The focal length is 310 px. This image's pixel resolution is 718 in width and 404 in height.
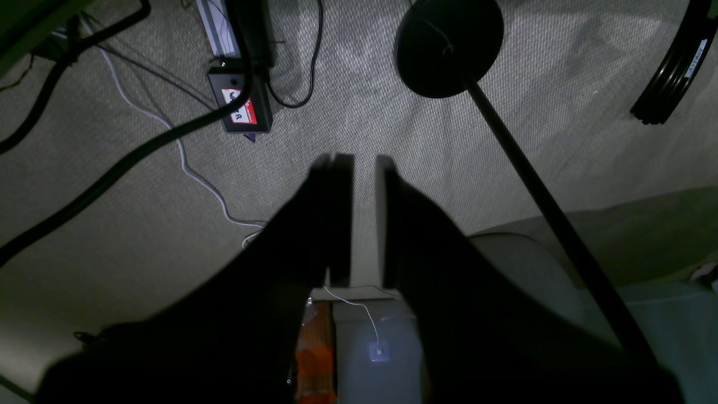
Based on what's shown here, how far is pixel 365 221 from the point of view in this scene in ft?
3.49

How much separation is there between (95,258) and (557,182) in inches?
62.23

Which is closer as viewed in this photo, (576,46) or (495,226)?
(576,46)

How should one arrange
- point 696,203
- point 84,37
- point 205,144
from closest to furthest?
point 84,37 < point 205,144 < point 696,203

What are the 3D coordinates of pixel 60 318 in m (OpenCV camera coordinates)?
(-1.331, 0.516, 1.345)

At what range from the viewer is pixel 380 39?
62.1cm

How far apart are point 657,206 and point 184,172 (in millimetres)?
1581

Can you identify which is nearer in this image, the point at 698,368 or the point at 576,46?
the point at 576,46

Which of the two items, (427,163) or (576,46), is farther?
(427,163)

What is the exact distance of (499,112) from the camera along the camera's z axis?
2.472 ft

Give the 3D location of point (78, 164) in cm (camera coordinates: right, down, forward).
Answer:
(-73.4, -10.0, 79.3)

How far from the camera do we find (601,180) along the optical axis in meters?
0.97

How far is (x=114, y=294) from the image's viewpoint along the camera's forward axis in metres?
1.24

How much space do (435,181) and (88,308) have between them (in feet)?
5.04

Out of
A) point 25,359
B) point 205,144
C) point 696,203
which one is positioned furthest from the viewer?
point 25,359

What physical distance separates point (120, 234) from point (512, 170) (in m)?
1.26

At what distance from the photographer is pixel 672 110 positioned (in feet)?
2.42

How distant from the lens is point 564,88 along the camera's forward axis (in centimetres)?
71.7

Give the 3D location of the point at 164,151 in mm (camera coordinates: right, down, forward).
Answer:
(-497, -131, 782)

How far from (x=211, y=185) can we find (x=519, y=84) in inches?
32.77

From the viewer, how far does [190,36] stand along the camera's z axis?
1.978 ft

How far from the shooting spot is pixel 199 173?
83.2 centimetres

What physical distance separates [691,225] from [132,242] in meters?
2.11
